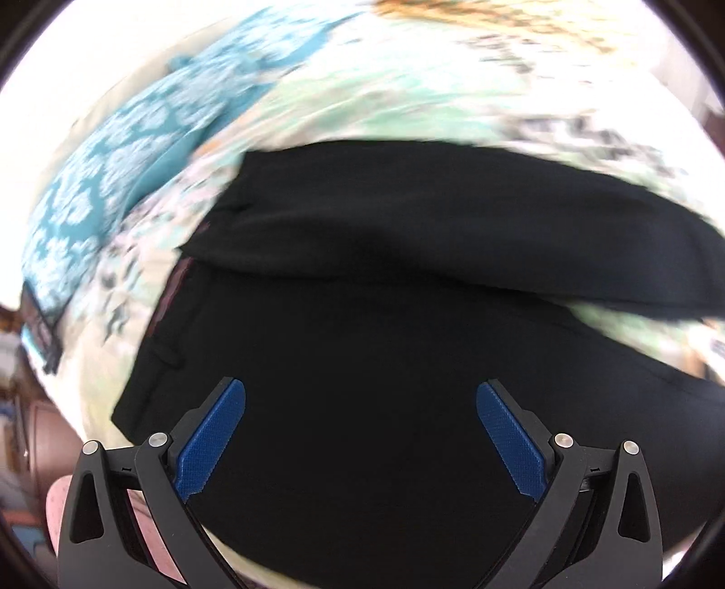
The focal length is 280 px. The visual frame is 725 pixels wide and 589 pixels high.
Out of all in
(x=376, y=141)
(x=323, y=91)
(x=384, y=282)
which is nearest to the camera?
(x=384, y=282)

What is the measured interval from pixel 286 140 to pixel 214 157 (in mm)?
123

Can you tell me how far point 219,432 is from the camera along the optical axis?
0.266 ft

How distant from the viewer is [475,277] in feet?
0.55

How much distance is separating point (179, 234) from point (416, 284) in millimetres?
285

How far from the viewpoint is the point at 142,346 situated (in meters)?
0.20

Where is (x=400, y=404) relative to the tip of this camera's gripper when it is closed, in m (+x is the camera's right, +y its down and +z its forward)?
(0.024, 0.025, 0.021)

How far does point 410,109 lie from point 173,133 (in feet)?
1.34

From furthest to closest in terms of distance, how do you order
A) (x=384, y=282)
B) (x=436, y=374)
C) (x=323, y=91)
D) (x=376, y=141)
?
(x=323, y=91) > (x=376, y=141) > (x=384, y=282) > (x=436, y=374)

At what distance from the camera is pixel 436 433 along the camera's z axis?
14.1 cm

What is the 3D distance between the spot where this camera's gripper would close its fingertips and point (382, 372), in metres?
0.04

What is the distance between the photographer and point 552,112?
0.27m

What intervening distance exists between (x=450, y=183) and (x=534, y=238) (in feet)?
0.30

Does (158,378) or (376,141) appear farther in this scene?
(376,141)

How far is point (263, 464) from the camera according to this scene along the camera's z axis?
14.7cm

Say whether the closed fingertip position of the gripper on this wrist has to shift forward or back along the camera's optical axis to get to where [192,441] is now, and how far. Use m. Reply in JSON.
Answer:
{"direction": "back", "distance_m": 0.067}

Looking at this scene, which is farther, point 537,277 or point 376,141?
point 376,141

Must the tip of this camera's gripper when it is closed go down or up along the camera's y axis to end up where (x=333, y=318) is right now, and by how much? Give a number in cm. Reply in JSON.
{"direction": "up", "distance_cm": 2.3}

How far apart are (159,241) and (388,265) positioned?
301mm

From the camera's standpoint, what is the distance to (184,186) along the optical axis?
0.33m

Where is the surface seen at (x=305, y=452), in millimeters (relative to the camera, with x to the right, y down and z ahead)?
(-32, 91, 148)

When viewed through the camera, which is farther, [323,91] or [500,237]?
[323,91]

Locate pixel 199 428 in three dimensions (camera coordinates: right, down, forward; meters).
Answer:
(-0.050, 0.040, 0.070)

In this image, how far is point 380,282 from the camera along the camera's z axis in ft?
0.59

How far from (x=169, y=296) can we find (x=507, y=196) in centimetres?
32.6

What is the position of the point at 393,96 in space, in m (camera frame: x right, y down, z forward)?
(0.050, -0.293, 0.325)

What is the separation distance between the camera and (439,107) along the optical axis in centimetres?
30.2
